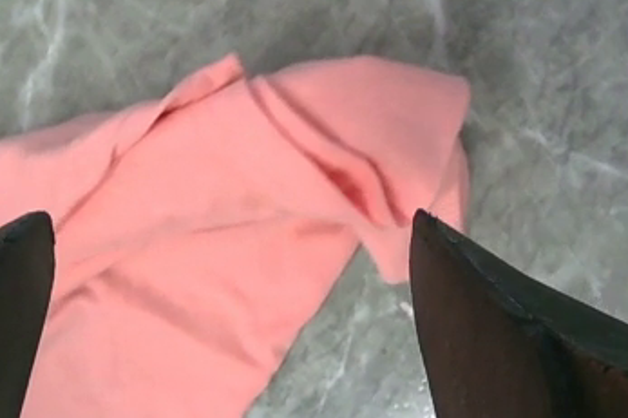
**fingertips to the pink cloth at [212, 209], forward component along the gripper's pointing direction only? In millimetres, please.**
81 mm

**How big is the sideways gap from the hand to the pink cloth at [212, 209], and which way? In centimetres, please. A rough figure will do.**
Left 1 cm

